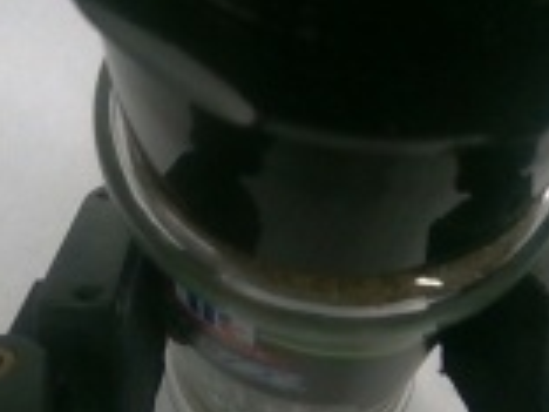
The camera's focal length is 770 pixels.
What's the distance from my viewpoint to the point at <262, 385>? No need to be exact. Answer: Roughly 8 cm from the viewpoint.
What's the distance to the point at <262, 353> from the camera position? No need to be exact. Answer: Looks like 7 cm.
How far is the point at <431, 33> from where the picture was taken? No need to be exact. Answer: I'd say 4 cm.
